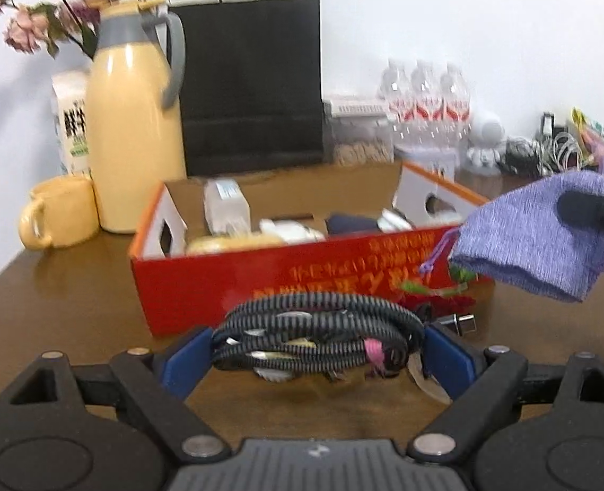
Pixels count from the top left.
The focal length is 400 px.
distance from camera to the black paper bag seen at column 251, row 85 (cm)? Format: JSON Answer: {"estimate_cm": 59.5}
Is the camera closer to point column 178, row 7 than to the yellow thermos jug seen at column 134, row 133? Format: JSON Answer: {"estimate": false}
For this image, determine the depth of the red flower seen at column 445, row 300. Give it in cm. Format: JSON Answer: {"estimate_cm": 30.9}
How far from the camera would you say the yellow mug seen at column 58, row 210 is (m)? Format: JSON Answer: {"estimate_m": 0.451}
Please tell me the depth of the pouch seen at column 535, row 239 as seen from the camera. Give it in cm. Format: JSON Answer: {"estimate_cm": 20.5}
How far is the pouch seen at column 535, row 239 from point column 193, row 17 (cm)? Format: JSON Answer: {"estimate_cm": 58.6}
